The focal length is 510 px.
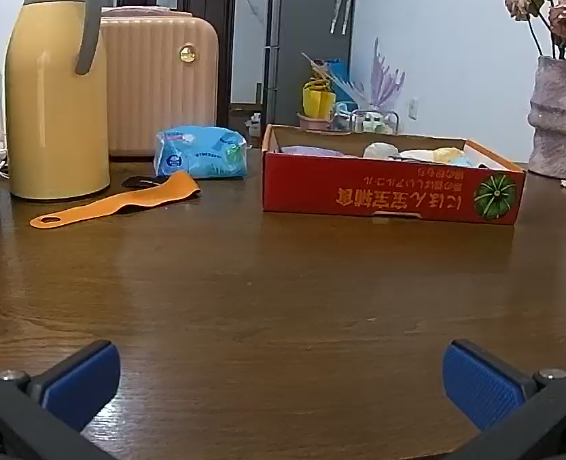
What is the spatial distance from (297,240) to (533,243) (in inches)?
11.08

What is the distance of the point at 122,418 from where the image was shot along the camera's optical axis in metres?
0.250

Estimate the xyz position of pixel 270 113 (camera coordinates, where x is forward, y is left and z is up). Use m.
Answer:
(3.441, 0.085, 0.805)

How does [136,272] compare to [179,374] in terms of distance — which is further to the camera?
[136,272]

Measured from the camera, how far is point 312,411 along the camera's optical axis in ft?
0.881

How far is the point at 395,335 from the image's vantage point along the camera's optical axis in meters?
0.349

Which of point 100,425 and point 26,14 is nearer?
point 100,425

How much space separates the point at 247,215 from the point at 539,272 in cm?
32.6

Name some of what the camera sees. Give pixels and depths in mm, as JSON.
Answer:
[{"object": "red cardboard box", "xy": [391, 191], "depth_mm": 585}, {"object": "wooden table", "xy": [286, 296], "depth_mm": 399}, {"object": "blue soft packet", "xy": [202, 153], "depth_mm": 712}, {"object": "yellow jug", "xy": [56, 85], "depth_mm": 546}, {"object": "orange strap", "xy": [119, 204], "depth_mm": 580}]

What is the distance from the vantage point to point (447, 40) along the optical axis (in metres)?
1.864

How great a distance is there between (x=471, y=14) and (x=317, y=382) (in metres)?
1.743

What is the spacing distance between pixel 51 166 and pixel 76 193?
0.160 ft

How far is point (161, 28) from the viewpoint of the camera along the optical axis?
0.739 m

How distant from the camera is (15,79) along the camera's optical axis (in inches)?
21.20

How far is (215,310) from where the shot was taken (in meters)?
0.370

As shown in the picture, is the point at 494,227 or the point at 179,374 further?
the point at 494,227

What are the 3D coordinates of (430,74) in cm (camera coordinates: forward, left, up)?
(203.9, -63.1, 66.3)

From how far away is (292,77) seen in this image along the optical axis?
10.861 ft
